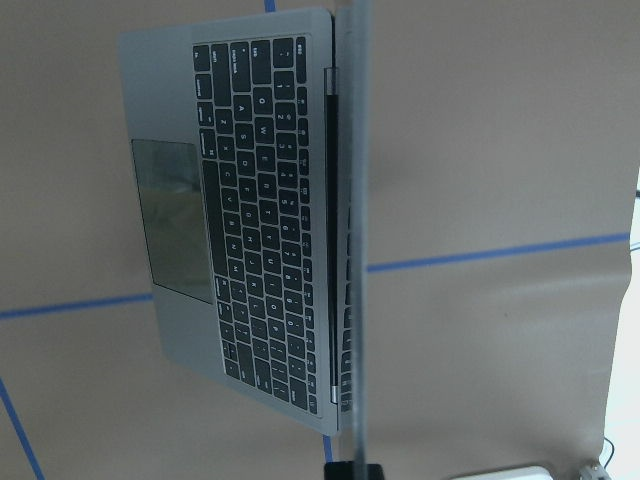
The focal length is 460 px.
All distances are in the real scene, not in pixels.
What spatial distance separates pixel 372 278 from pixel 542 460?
363 mm

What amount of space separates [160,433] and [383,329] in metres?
0.307

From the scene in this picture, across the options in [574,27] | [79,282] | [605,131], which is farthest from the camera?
[79,282]

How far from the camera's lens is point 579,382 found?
1.896 feet

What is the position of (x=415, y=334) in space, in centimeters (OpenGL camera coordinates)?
(11.3, -10.9, -54.7)

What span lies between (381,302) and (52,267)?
0.366 m

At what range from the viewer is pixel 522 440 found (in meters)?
0.610

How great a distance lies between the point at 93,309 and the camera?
0.518m

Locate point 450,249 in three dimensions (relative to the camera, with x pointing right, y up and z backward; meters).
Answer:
(0.145, -0.008, -0.514)

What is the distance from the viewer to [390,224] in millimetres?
505

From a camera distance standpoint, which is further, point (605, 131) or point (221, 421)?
point (221, 421)

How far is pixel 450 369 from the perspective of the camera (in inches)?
22.36

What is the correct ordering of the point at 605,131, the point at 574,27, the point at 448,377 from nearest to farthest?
the point at 574,27 → the point at 605,131 → the point at 448,377

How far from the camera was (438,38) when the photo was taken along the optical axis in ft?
1.468

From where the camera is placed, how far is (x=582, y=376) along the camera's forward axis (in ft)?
1.887

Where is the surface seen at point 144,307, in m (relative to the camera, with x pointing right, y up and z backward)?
(-0.196, -0.073, -0.519)

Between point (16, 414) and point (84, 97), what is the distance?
391 millimetres

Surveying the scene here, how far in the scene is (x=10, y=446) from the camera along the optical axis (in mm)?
581

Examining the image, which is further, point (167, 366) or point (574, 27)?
point (167, 366)

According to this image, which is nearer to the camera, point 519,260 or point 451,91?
point 451,91

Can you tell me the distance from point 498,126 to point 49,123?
45.9 centimetres

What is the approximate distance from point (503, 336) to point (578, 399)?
145 millimetres

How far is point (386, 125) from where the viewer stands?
479 millimetres
